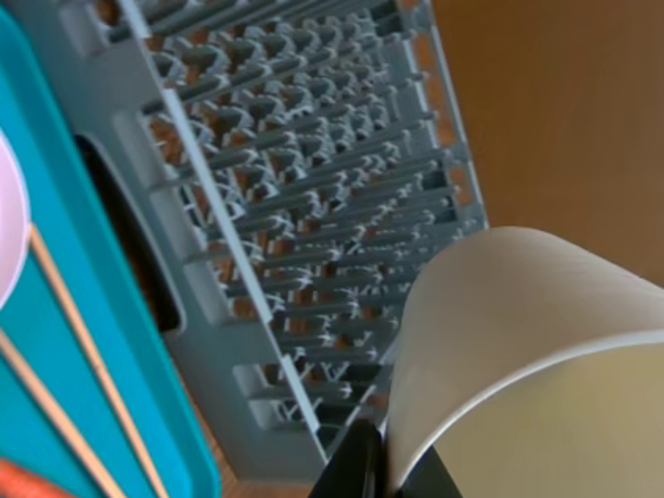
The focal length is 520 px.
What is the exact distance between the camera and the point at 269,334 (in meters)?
0.358

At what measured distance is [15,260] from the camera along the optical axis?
311 millimetres

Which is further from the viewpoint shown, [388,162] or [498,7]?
[498,7]

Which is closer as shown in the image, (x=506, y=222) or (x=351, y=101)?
(x=351, y=101)

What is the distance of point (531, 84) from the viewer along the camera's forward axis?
877 millimetres

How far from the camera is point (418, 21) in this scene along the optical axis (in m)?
0.684

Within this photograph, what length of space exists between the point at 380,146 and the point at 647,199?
20.35 inches

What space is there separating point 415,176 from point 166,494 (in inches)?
19.40

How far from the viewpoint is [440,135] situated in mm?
736

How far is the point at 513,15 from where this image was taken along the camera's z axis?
2.831ft

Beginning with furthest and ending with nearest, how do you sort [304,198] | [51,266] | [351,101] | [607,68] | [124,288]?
1. [607,68]
2. [351,101]
3. [304,198]
4. [124,288]
5. [51,266]

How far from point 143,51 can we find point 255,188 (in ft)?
0.627

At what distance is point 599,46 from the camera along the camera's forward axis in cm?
81.1

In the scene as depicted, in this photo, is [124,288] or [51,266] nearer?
[51,266]

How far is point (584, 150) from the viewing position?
86.6cm

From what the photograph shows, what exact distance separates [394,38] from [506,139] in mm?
341

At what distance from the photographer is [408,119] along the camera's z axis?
722 mm

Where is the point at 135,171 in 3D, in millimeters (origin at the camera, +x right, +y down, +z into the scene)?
(-126, -50, 348)

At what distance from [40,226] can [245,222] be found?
0.507 feet

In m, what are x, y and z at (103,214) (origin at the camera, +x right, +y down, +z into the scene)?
(-0.153, -0.023, 0.365)

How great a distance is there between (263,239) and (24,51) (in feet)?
0.758

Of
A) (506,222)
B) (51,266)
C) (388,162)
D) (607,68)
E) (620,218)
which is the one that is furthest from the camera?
(506,222)

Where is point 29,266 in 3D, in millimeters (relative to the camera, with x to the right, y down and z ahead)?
(-184, 11, 334)
